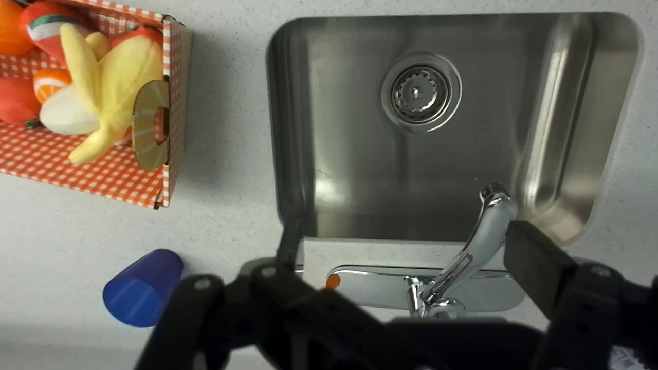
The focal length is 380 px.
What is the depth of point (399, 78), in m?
0.564
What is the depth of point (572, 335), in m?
0.082
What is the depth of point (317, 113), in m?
0.583
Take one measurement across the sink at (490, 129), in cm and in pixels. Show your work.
True size ≈ 39.3 cm
Edges: (272, 133), (617, 128)
Size in pixels = sqrt((617 - 272)^2 + (133 - 128)^2) = 345 px
